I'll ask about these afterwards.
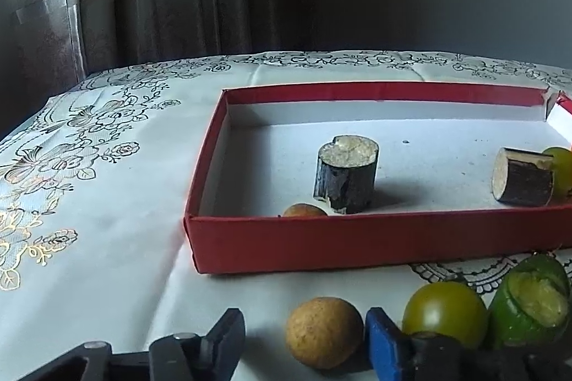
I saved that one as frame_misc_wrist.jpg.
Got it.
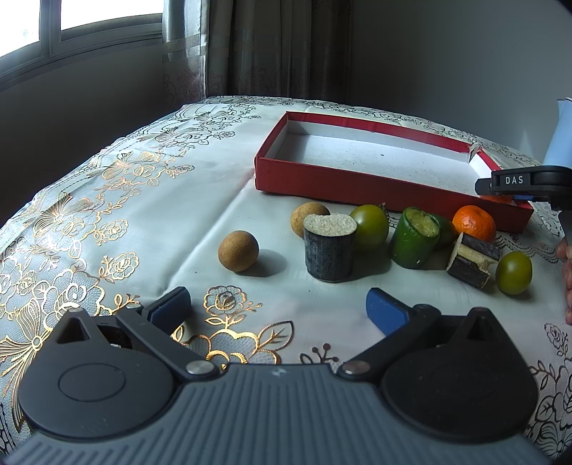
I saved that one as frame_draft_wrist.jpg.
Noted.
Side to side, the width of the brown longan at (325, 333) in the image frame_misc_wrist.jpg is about 0.029 meters.
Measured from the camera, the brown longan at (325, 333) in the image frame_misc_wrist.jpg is 0.142 meters away.
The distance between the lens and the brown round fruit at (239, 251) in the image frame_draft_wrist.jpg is 0.163 meters.
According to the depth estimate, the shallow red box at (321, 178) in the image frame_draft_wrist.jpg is 0.226 meters from the camera.
